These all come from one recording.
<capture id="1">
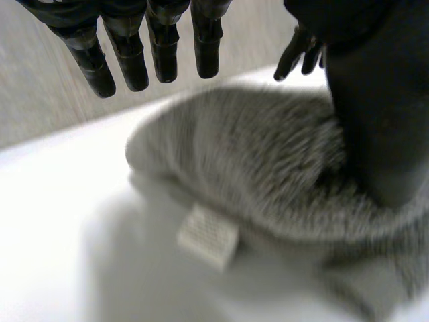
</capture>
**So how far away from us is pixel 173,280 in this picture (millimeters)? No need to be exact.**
264 mm

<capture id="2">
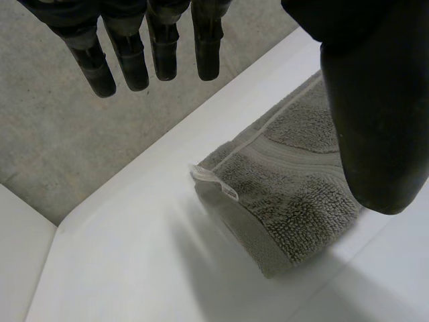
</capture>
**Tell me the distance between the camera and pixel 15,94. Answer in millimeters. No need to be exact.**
514 mm

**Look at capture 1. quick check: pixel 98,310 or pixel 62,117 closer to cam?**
pixel 98,310

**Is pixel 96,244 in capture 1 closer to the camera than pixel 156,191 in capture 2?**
yep

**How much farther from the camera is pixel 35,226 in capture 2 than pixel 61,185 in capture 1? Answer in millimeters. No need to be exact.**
121 mm

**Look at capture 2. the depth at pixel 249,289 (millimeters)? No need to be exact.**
196 mm

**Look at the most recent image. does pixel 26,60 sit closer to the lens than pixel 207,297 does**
nope

